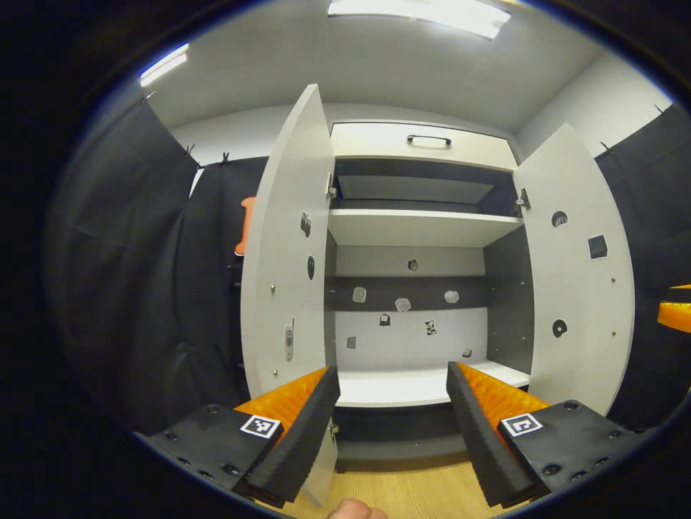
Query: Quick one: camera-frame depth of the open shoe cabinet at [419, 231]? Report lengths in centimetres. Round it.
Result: About 60 cm.
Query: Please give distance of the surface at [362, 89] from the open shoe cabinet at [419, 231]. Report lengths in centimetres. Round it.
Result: I'd say 204 cm.
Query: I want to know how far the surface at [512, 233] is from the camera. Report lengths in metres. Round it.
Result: Somewhere near 0.54 m.
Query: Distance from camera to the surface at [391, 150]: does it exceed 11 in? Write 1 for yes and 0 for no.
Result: 1
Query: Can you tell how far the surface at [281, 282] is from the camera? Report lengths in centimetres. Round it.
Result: Roughly 25 cm.
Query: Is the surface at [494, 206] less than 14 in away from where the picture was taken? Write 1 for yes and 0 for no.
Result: 0
